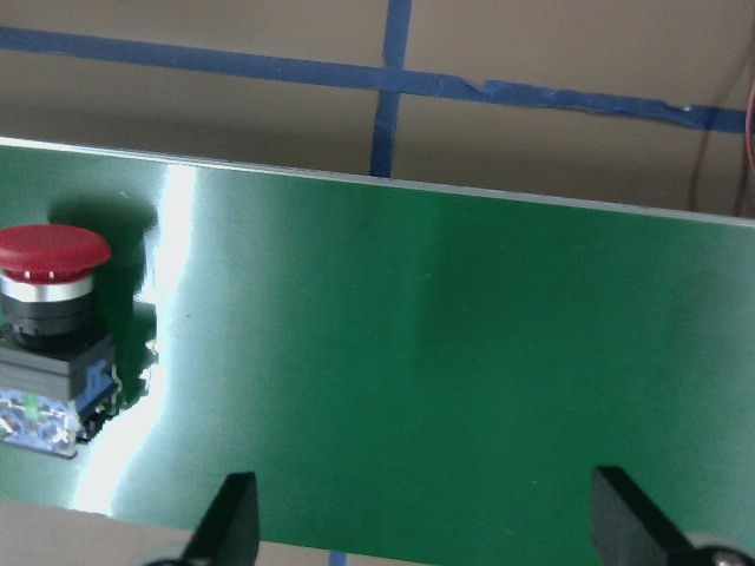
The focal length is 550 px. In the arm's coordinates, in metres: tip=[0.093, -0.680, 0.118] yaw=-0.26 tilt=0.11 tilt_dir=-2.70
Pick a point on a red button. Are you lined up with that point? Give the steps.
Red button: at (38, 252)
Spot straight below the gripper: (421, 412)
Error right in the picture ≈ -0.126 m
Error up in the picture ≈ 0.065 m
Picture right, in the arm's axes = (cos(yaw), sin(yaw)) = (cos(-0.26), sin(-0.26)) = (0.966, -0.257)
Picture up, in the arm's axes = (-sin(yaw), cos(yaw)) = (0.257, 0.966)
Move = error right × picture right + error up × picture up = -0.126 × (0.966, -0.257) + 0.065 × (0.257, 0.966) = (-0.105, 0.095) m
Target = tip + move = (0.093, -0.680) + (-0.105, 0.095) = (-0.012, -0.585) m
Distance to move = √((-0.105)² + 0.095²) = 0.142 m
Lined up (within 0.02 m)? 0.142 ≥ 0.02, so no
